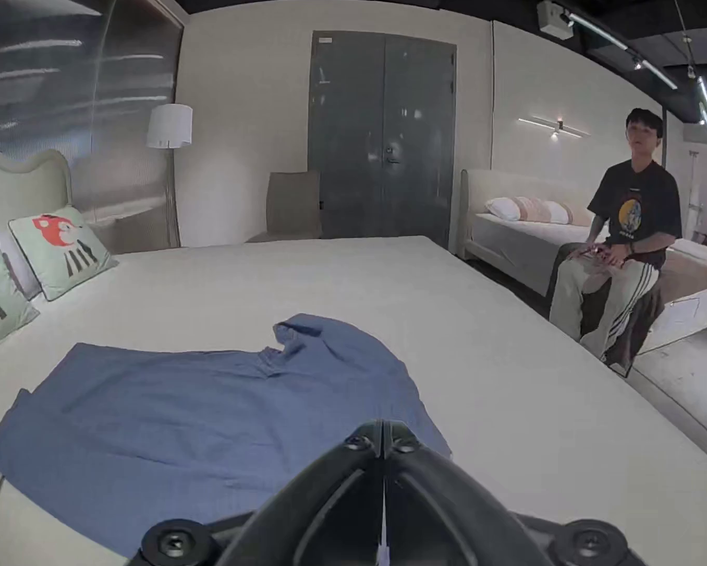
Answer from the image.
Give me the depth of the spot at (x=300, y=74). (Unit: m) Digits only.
2.361
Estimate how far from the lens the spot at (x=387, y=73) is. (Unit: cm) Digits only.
240.9
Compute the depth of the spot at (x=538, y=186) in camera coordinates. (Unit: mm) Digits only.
2641
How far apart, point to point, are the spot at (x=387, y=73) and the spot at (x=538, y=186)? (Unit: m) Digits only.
1.951
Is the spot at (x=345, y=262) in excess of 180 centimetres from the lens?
nope
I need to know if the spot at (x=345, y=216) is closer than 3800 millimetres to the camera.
yep
